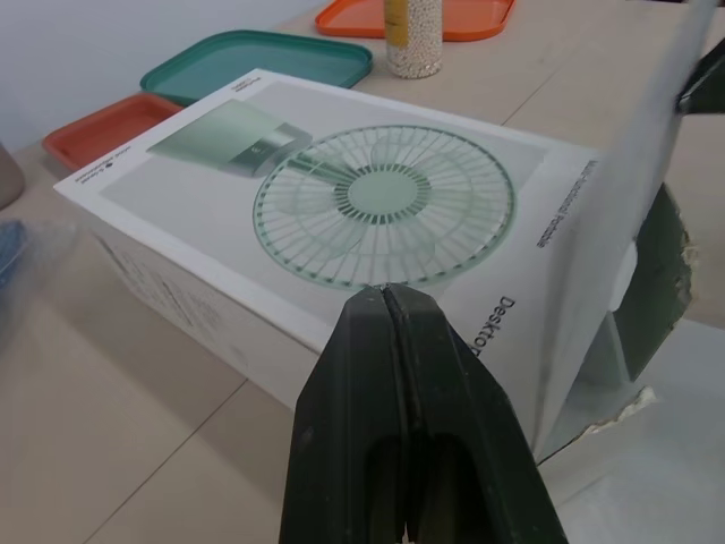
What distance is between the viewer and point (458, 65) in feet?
1.512

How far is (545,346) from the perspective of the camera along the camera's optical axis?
0.440 feet

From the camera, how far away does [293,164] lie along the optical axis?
0.209m

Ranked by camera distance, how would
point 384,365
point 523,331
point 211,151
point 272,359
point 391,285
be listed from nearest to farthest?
point 384,365 → point 391,285 → point 523,331 → point 272,359 → point 211,151

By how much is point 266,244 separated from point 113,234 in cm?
8.1

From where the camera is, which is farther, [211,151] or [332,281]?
[211,151]

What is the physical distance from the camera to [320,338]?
142mm

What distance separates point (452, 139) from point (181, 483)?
0.201 metres

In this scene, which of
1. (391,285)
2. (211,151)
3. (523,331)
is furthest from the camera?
(211,151)

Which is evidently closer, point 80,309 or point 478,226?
point 478,226

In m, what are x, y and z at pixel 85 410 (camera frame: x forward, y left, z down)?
(0.230, 0.145, 0.073)

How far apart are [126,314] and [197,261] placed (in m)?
0.131

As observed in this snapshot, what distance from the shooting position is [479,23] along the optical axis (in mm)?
527

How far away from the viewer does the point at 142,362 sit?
247 mm

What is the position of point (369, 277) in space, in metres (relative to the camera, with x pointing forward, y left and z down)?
(0.158, -0.002, 0.002)

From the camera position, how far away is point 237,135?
233mm

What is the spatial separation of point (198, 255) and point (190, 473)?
0.103 metres

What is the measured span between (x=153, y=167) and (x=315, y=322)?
5.28 inches

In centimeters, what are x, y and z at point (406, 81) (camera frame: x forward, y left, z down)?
(44.7, -4.3, -19.1)

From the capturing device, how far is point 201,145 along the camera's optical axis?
229mm

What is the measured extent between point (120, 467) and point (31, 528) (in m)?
0.040

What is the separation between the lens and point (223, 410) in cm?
22.0

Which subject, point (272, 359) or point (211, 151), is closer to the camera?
point (272, 359)
